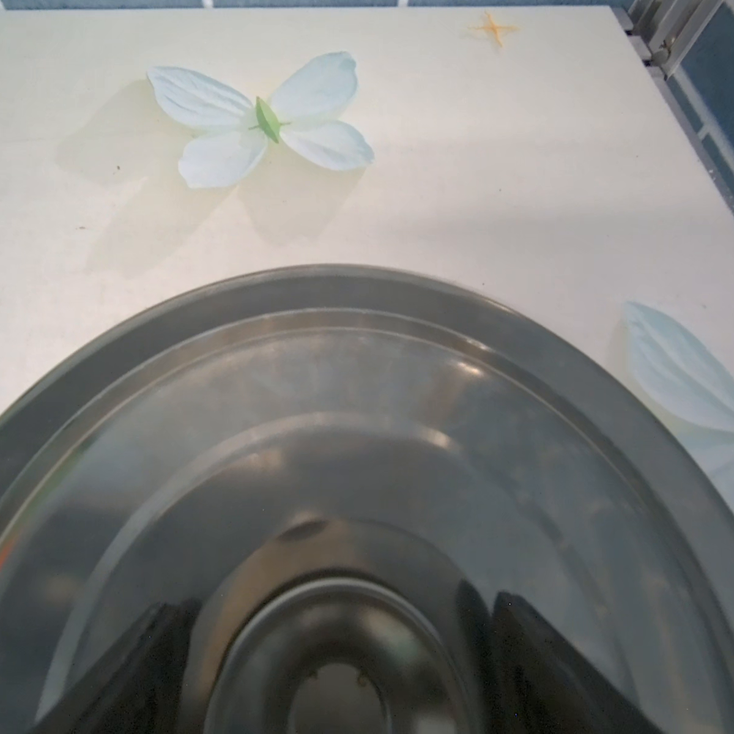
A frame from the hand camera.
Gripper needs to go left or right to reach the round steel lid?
left
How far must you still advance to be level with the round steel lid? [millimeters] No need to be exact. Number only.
27
